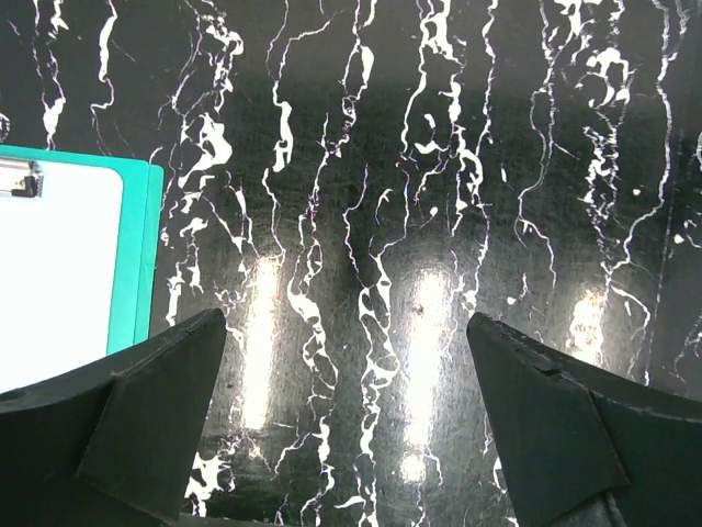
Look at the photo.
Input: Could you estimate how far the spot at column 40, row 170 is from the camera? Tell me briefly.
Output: Close to 31.8 cm.
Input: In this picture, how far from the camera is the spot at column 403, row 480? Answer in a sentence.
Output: That's 33.3 cm.
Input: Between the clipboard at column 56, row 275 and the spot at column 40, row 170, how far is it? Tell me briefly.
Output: Close to 7.9 cm.
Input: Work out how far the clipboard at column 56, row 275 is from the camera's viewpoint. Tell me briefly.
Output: Maybe 32.2 cm.
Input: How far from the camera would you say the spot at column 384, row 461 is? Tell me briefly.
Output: Maybe 33.3 cm.
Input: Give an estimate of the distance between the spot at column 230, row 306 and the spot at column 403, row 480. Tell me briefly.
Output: ~19.0 cm
